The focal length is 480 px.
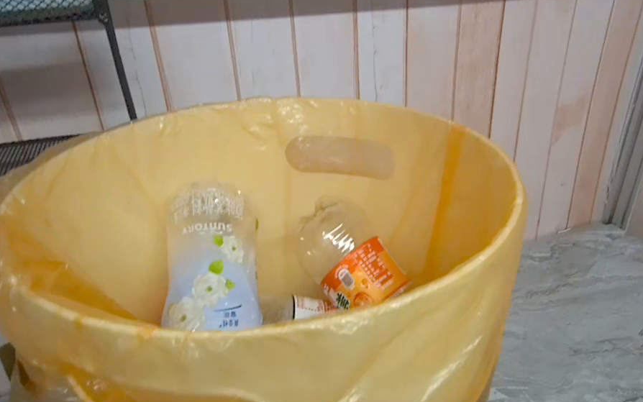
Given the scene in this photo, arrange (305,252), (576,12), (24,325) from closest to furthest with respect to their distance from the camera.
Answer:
(24,325), (305,252), (576,12)

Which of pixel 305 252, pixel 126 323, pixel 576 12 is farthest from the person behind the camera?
pixel 576 12

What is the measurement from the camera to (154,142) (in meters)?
0.358

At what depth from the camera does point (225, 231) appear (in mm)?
336

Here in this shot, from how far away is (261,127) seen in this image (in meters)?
0.389

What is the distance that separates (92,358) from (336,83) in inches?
18.86

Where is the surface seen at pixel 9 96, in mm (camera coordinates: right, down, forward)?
(-284, -85, 494)

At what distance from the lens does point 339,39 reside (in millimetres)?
586

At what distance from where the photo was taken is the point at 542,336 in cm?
56.5

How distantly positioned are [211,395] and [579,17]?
0.715 meters

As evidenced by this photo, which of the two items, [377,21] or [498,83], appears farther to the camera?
[498,83]

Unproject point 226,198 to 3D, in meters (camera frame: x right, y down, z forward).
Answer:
(-0.065, 0.001, 0.350)

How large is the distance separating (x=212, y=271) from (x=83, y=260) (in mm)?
74

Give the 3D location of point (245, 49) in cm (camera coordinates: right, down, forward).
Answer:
(-7.8, -14.5, 55.7)

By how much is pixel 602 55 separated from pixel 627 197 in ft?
0.797

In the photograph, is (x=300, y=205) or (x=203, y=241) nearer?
(x=203, y=241)

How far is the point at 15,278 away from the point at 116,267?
148 millimetres

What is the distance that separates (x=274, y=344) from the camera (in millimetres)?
154

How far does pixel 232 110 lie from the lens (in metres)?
0.380

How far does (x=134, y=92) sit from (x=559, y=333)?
1.803ft

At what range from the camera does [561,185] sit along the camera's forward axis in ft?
2.584

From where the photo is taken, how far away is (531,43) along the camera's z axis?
2.205 ft

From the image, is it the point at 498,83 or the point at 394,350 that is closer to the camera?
the point at 394,350
